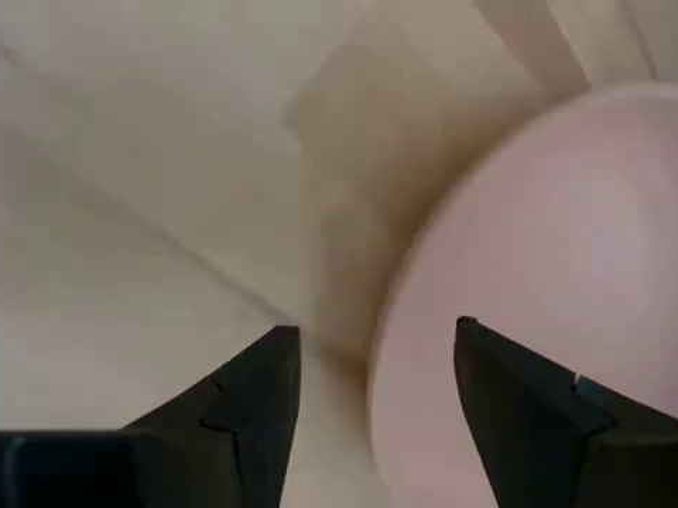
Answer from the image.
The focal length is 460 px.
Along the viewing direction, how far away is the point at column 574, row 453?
approximately 0.061 meters
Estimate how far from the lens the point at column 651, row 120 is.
approximately 0.173 meters
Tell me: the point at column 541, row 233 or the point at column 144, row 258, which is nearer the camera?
the point at column 144, row 258
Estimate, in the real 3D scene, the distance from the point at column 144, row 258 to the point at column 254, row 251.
approximately 0.032 meters
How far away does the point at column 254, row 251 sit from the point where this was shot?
approximately 0.142 meters
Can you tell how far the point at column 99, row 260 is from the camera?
approximately 0.126 meters
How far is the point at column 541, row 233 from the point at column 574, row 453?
approximately 0.132 meters
